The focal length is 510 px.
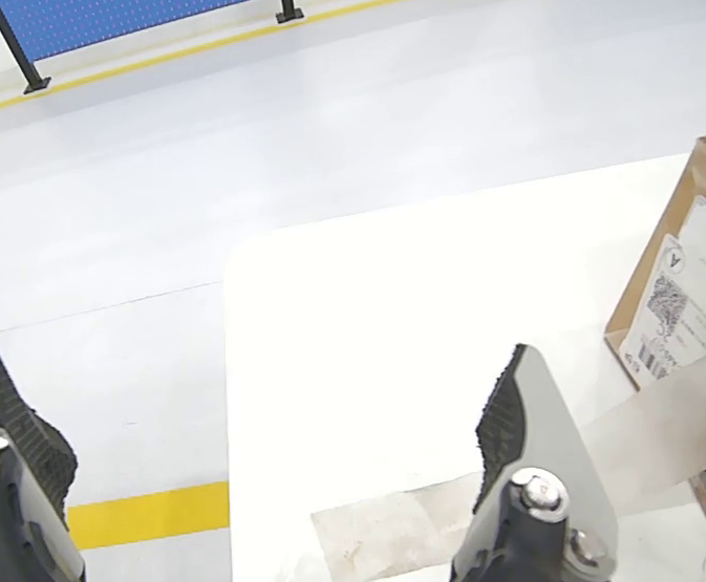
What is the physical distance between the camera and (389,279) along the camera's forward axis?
45.3 cm

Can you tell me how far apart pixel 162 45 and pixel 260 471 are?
301.6 cm

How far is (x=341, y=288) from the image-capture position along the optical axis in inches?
17.63

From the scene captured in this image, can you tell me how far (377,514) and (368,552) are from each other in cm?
2.4

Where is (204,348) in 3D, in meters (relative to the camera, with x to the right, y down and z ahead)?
(-0.374, 0.146, 1.232)

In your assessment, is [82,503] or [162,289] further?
[162,289]

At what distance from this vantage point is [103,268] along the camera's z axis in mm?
1467

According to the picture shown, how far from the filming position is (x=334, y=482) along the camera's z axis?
1.068ft

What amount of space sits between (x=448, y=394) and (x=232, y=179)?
153.4cm

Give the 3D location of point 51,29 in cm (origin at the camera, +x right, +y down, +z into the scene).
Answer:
(-155.7, -138.9, 243.3)

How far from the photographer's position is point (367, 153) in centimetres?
178.7

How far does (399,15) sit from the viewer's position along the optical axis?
8.526ft

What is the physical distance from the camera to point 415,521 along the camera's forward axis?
0.309m

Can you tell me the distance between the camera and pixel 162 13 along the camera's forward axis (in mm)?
2566

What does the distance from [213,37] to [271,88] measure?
0.844 meters

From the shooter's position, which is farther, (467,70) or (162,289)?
(467,70)

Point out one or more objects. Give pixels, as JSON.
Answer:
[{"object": "tape strip", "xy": [702, 411]}]

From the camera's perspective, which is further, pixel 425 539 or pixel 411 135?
pixel 411 135
